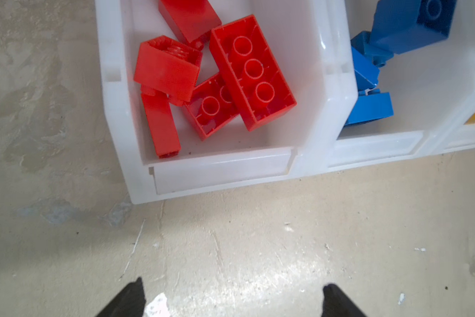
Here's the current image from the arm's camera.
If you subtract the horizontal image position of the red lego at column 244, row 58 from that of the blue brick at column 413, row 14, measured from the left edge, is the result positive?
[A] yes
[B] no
A
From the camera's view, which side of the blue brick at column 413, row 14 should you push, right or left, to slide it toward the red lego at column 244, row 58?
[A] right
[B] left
A
